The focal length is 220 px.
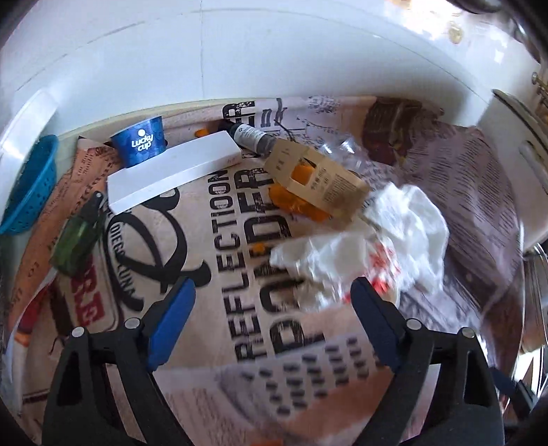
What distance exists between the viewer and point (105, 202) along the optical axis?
7.42 inches

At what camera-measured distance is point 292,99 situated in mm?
227

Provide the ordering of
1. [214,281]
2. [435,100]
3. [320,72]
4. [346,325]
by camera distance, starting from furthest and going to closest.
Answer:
[435,100], [320,72], [214,281], [346,325]

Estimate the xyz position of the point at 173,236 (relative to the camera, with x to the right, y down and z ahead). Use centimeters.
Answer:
(-9.4, 1.3, 18.6)

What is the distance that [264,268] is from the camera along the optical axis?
0.580 ft

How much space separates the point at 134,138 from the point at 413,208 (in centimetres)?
27.5

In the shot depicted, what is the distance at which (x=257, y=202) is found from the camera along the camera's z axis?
8.57 inches

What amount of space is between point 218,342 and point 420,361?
0.126 metres

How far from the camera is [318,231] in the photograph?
20.3cm

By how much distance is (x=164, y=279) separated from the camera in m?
0.162

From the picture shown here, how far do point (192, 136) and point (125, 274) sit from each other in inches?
7.73

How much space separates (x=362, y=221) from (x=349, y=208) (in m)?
0.023

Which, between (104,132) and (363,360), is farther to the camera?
(104,132)

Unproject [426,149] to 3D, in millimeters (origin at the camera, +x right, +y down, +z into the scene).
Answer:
(222, -106, 240)

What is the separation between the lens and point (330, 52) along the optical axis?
177mm

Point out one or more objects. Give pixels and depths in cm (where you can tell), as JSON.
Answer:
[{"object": "white paper towel", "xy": [416, 220]}, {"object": "white flat box", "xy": [174, 171], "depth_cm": 20.2}, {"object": "dark bottle", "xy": [251, 136], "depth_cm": 23.7}, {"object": "blue basket", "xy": [30, 185]}, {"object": "green spray bottle", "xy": [79, 238]}, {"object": "blue paper cup", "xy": [141, 141], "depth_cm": 18.3}]

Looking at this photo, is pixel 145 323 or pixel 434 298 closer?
pixel 145 323

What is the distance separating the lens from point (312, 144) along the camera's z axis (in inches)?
9.63
